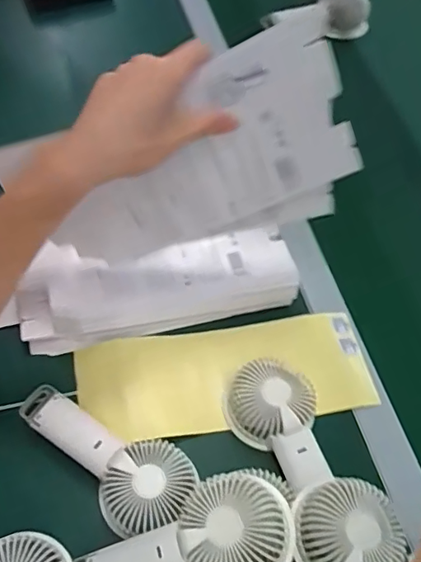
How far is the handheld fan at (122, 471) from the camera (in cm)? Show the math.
Opposite edges: (46, 384), (160, 527)
Actual span ≈ 16.4 cm
Span in the image = sqrt((160 - 46)^2 + (527 - 384)^2) = 183 px
Focal length ≈ 510 px
Distance = focal length * actual span / span in the image = 510 * 16.4 / 183 = 45.7 cm
